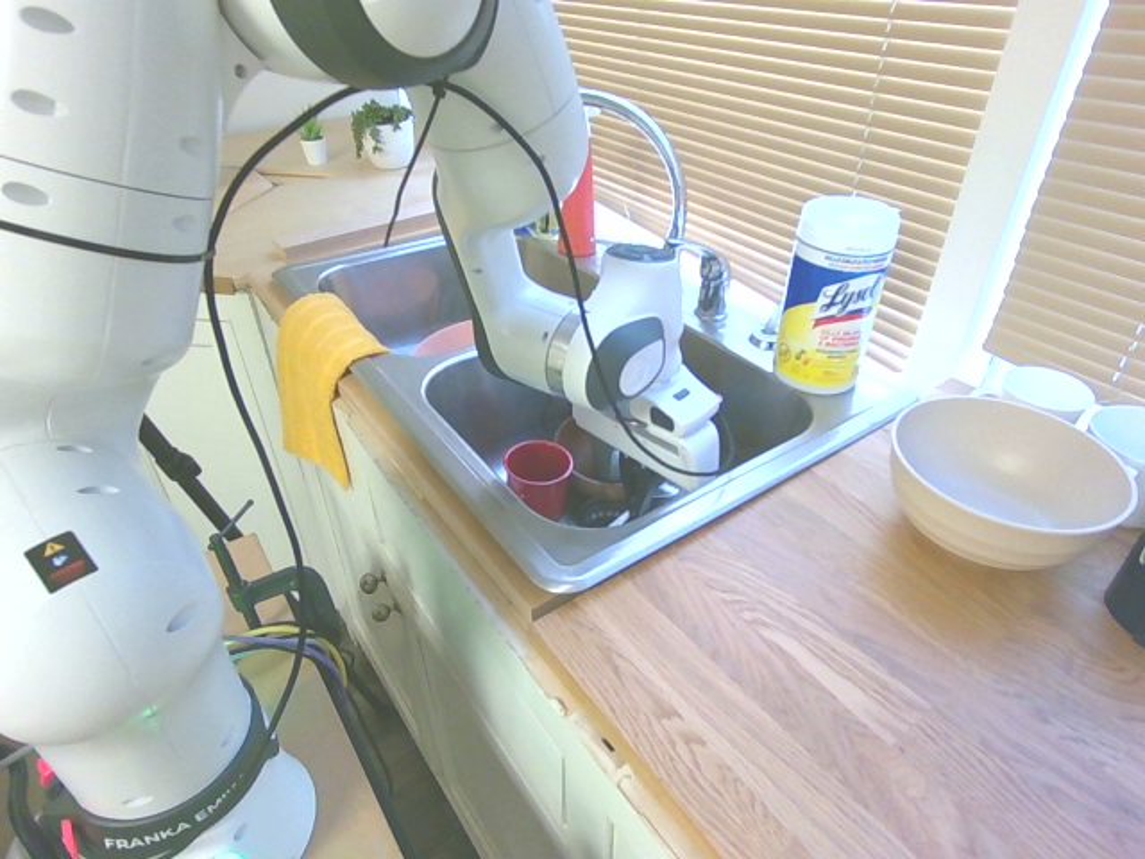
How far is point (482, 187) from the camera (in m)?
0.473
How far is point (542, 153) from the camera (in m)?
0.451
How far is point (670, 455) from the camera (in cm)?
76.8
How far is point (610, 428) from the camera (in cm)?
82.9
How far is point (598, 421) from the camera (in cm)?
84.2
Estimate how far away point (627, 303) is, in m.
0.644
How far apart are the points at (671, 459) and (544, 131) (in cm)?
41.2
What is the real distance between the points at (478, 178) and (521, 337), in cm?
21.0
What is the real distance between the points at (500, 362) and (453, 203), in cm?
19.1
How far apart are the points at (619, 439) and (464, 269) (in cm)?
29.7
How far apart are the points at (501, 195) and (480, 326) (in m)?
0.215
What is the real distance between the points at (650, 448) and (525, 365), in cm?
19.7
